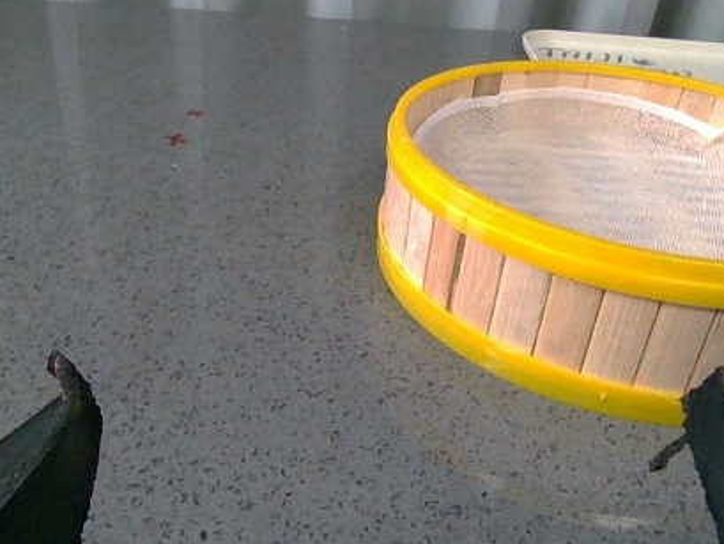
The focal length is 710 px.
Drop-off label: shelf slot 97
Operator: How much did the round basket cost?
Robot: Can't tell from the photo.
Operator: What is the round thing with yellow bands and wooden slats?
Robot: It looks like a steamer basket or sieve with a mesh base.
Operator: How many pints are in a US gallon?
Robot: 8 pints
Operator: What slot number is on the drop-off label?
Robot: The label gives slot 97.
Operator: For this image, determine the depth of the surface at (x=57, y=190). Answer in centimetres. Just the number.
Robot: 37.6
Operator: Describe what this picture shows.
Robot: A round wooden-slatted basket with yellow rims sits on a grey speckled surface, with part of a pale tray behind it and dark gripper fingers at the lower edges.
